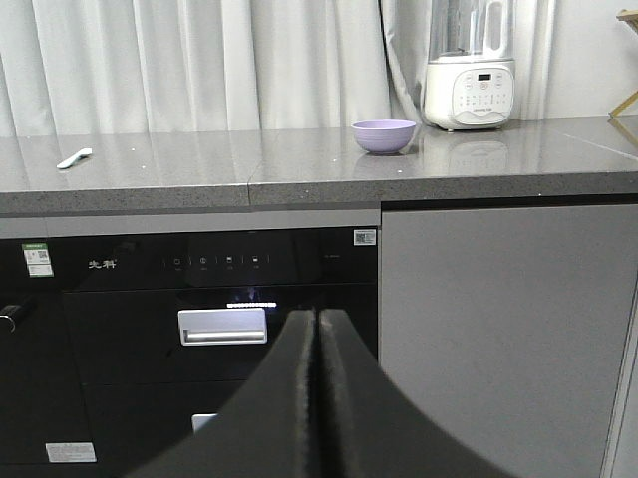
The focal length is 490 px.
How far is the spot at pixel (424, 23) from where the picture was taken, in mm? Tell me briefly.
The estimated depth of the spot at pixel (424, 23) from the camera is 1383mm.
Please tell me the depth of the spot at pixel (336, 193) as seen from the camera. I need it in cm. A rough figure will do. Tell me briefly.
Along the camera's viewing axis, the spot at pixel (336, 193) is 85cm out.
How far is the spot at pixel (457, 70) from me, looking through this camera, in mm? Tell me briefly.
The camera is separated from the spot at pixel (457, 70) by 1206mm.
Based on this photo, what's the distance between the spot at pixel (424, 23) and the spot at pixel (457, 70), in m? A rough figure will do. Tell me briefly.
The spot at pixel (424, 23) and the spot at pixel (457, 70) are 0.26m apart.
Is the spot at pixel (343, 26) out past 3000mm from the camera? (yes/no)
No.
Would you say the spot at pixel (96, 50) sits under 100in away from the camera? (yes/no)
Yes.
